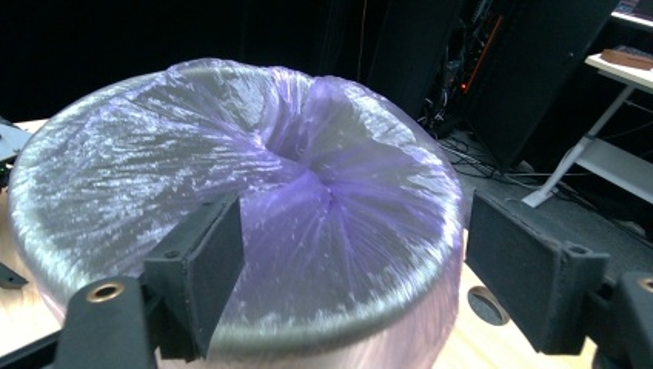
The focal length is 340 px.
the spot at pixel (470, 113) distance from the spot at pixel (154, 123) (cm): 204.4
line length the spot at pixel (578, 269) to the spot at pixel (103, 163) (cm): 17.8
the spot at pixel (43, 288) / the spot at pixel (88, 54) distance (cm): 128.6
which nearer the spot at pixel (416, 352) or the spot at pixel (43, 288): spot at pixel (43, 288)
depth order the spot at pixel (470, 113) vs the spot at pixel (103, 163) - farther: spot at pixel (470, 113)
